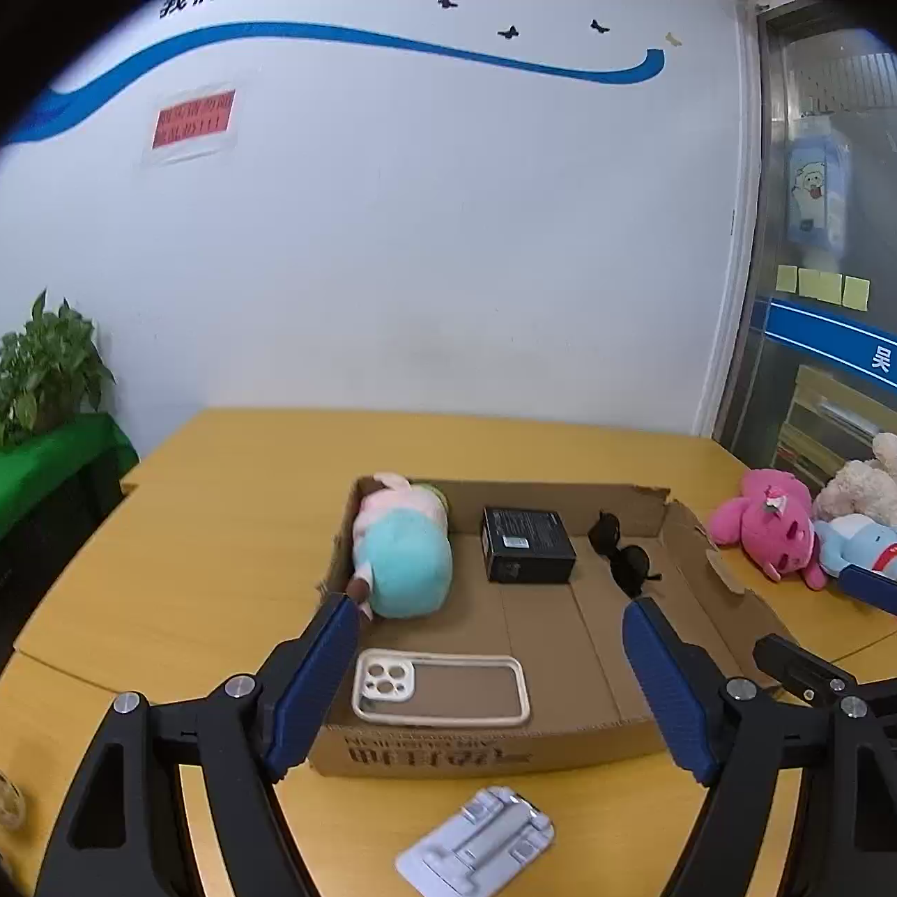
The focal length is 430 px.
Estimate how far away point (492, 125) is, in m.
0.64
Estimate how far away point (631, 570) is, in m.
0.47
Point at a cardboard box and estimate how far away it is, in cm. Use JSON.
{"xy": [589, 715], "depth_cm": 32.3}
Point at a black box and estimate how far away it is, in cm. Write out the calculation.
Pixel: (527, 546)
Edge pixels: (482, 544), (572, 547)
Span in pixels = √((572 - 482)² + (547 - 544)²) = 90 px
True span ≈ 10.3 cm
Depth = focal length · true span / span in pixels = 430 · 10.3 / 90 = 49.2 cm
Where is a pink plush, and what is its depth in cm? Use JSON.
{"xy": [767, 517], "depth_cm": 52.5}
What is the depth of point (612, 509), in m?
0.57
